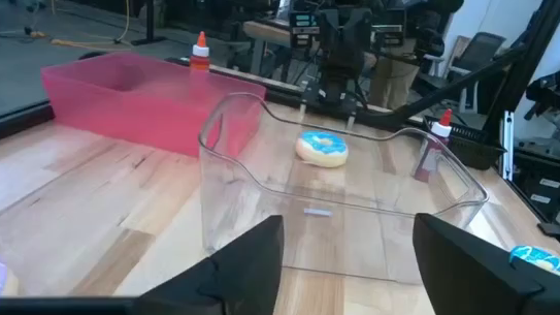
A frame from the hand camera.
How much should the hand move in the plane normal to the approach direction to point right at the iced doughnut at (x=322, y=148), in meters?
left 0.013, down 0.085
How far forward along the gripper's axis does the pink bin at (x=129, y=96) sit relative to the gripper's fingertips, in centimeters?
31.8
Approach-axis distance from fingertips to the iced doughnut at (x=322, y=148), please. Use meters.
0.392
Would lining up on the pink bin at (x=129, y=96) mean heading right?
No
